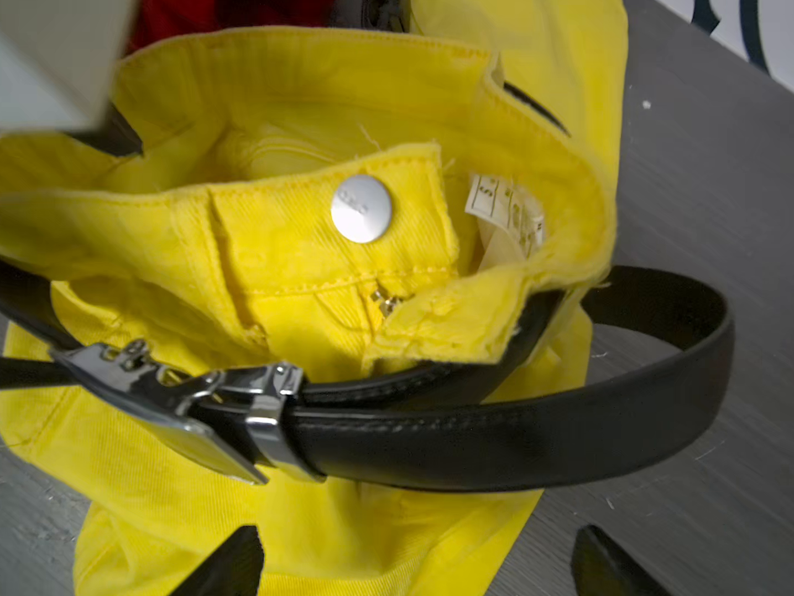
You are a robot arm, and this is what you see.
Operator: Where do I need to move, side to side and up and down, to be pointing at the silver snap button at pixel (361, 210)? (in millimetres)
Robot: Left: 21 millimetres and up: 68 millimetres.
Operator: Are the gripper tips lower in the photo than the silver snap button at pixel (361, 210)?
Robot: Yes.
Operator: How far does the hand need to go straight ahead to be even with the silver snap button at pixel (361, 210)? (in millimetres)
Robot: About 55 millimetres.
